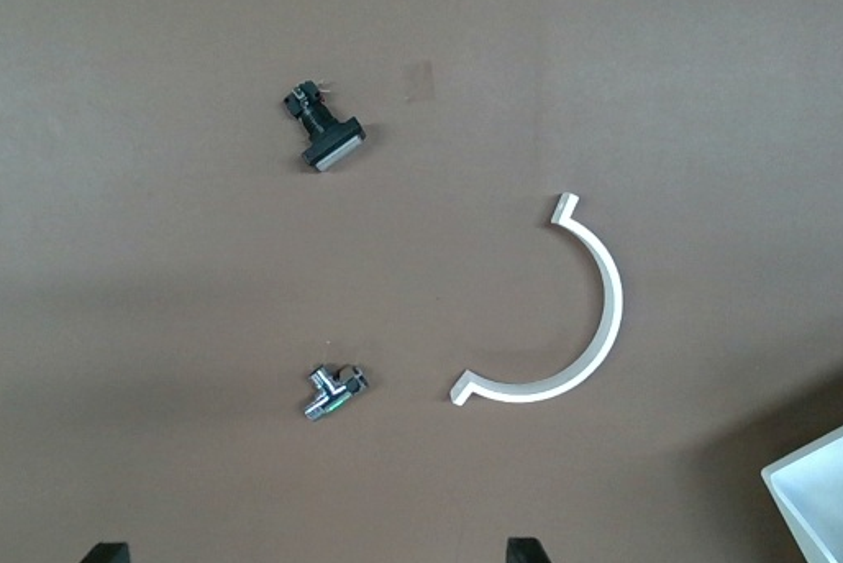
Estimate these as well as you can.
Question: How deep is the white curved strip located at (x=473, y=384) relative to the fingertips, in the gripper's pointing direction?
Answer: 372 mm.

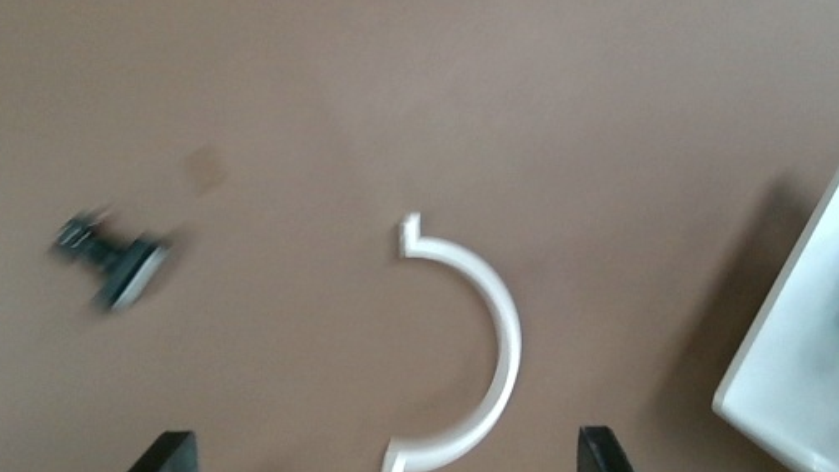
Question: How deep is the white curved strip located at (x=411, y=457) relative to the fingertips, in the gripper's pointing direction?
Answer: 291 mm.

